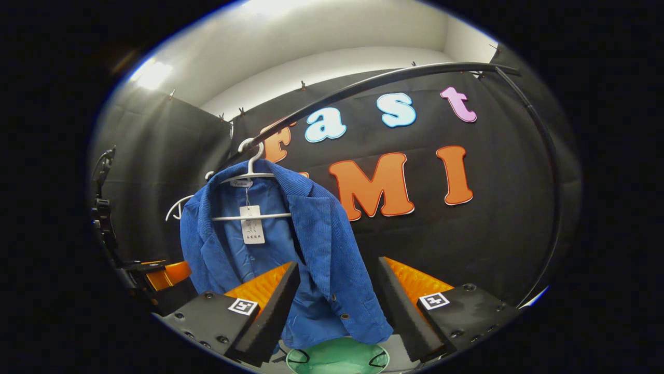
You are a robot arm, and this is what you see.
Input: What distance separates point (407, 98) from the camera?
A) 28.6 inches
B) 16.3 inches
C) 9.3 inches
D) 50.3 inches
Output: A
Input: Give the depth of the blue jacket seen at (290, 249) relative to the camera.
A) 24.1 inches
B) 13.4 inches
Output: B
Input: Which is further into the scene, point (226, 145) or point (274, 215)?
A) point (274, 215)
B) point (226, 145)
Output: B
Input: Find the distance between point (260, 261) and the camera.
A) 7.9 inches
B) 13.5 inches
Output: B
